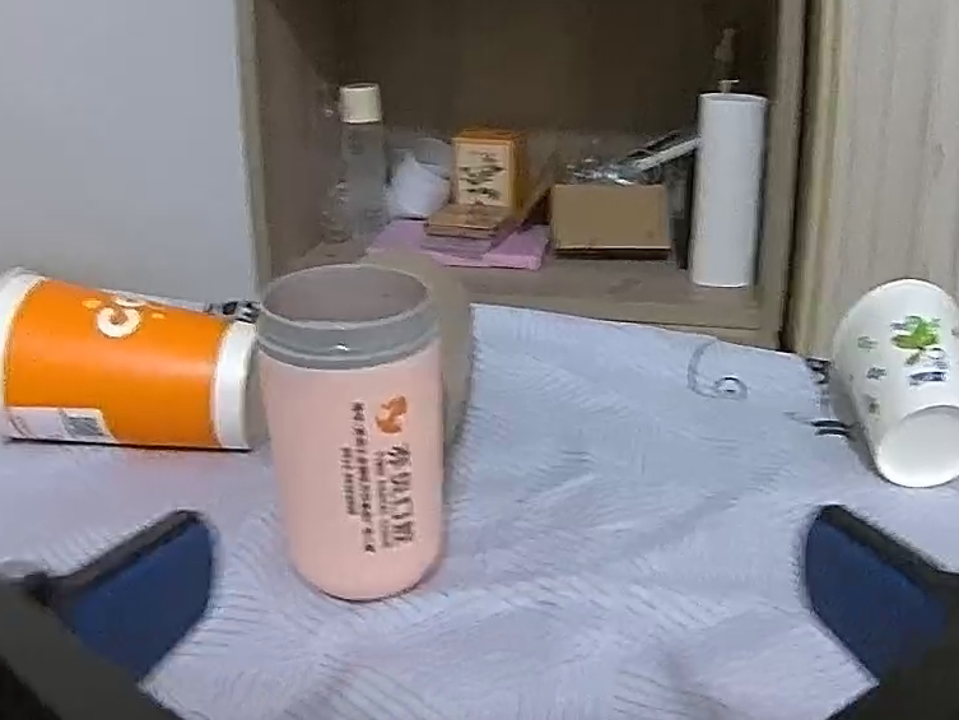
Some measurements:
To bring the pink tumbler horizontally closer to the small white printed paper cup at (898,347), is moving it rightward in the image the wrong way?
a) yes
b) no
b
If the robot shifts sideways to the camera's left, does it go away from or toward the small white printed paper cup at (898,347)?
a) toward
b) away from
b
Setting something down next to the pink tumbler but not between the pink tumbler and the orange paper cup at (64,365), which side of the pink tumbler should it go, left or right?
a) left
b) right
b
